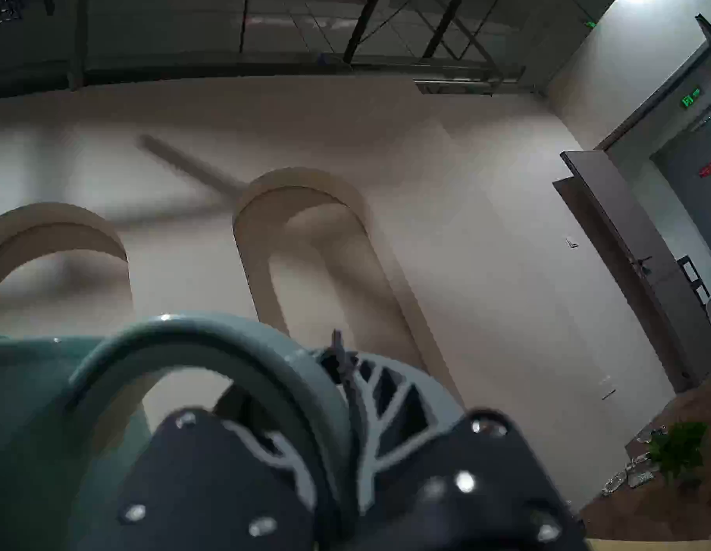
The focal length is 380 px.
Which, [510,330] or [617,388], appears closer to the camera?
[510,330]

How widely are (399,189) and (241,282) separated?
44.43 inches

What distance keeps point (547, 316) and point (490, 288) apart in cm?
40.4

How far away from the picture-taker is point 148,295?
158.3cm

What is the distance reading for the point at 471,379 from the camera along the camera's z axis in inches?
74.79

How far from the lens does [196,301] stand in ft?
5.37

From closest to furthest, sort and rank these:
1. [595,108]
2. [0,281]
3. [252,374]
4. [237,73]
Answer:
[252,374] → [0,281] → [237,73] → [595,108]

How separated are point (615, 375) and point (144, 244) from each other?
2.93 metres

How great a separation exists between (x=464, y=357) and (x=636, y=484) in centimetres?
105.7

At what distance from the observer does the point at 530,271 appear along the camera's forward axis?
2.36 metres

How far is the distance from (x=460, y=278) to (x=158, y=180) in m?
1.70

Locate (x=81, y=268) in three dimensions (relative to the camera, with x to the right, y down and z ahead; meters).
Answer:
(-1.325, -0.015, 1.689)

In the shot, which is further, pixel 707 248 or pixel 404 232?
pixel 707 248

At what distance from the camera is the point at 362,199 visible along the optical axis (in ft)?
7.26

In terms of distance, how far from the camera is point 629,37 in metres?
2.77

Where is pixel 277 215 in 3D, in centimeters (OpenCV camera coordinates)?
(-44.8, -33.9, 216.6)

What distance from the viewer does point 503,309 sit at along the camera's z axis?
2160 millimetres

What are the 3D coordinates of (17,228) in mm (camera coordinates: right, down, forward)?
(-1658, -207, 1600)

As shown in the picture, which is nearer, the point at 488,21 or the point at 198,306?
the point at 198,306

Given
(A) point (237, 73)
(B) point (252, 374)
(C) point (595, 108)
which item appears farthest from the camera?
(C) point (595, 108)

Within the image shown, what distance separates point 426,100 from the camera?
283.5cm

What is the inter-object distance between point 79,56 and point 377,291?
235.9 centimetres

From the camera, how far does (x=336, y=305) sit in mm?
2048
